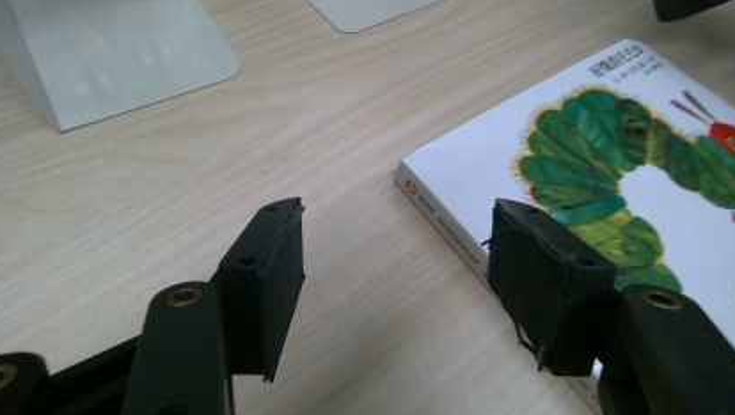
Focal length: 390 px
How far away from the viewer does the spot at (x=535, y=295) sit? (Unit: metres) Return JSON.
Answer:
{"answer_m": 0.079}
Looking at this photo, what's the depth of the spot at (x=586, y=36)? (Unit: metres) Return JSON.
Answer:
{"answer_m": 0.242}
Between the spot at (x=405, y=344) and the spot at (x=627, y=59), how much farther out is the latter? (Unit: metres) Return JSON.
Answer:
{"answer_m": 0.075}
